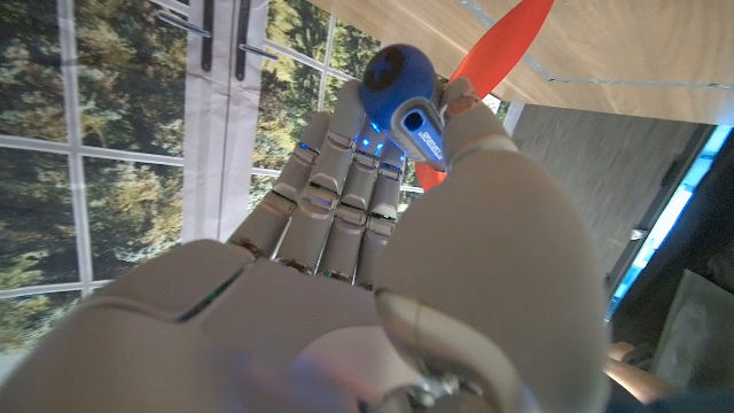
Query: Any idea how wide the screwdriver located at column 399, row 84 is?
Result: 3.0 cm
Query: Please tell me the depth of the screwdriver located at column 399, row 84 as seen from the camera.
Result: 10.1 cm
